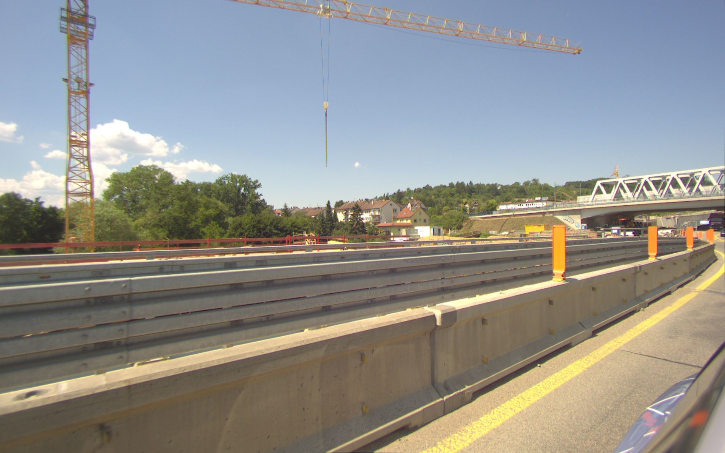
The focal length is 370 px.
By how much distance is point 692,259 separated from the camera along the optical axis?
35.3ft

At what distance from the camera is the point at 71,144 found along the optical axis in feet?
113

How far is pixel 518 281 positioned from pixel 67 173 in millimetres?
39362

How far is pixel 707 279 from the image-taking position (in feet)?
34.2

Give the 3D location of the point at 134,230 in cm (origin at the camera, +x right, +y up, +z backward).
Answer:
(-3890, -130, -6541)

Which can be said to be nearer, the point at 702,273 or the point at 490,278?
the point at 490,278

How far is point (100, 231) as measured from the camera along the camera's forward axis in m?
51.4

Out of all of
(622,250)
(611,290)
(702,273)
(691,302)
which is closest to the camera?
(611,290)

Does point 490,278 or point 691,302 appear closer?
point 490,278

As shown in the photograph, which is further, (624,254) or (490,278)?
(624,254)

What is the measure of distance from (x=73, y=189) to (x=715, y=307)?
4362cm

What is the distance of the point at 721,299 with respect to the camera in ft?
25.4

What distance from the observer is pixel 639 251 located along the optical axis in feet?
35.2

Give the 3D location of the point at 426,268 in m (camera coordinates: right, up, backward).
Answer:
(0.92, -0.60, -4.98)

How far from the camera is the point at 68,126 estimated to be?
3333 centimetres

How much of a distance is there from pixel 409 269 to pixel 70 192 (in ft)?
132

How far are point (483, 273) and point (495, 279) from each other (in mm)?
486

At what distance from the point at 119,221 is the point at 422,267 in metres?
63.3

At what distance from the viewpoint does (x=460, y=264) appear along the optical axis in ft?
18.0

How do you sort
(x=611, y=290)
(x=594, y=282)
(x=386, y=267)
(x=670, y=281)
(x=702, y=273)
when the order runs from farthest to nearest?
(x=702, y=273) > (x=670, y=281) > (x=611, y=290) > (x=594, y=282) > (x=386, y=267)

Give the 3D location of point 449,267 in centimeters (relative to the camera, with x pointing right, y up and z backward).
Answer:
(130, -61, -529)

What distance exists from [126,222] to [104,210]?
3393mm

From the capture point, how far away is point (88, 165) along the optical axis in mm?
34189
